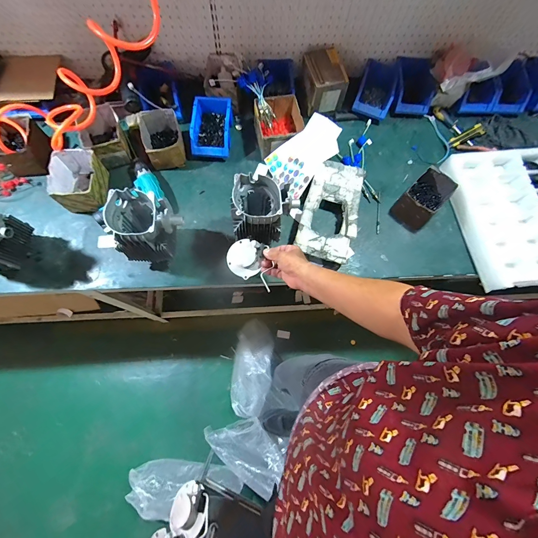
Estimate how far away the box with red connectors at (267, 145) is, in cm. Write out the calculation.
Endpoints: (266, 97), (266, 156)
True size ≈ 18.6 cm
Size in pixels = 156 - 97 = 59 px
Focal length ≈ 280 px
Distance from the camera = focal length · true size / size in pixels = 280 · 18.6 / 59 = 88.3 cm
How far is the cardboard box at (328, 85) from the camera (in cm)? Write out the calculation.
Endpoints: (326, 45), (326, 113)
True size ≈ 22.3 cm
Size in pixels = 113 - 45 = 68 px
Distance from the camera = focal length · true size / size in pixels = 280 · 22.3 / 68 = 91.8 cm
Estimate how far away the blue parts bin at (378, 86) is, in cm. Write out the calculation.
Endpoints: (392, 61), (373, 120)
True size ≈ 21.0 cm
Size in pixels = √((392 - 373)² + (120 - 61)²) = 62 px
Distance from the camera = focal length · true size / size in pixels = 280 · 21.0 / 62 = 94.8 cm
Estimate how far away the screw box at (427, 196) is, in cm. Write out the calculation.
Endpoints: (446, 174), (400, 224)
True size ≈ 20.6 cm
Size in pixels = √((446 - 400)² + (224 - 174)²) = 68 px
Distance from the camera = focal length · true size / size in pixels = 280 · 20.6 / 68 = 84.8 cm
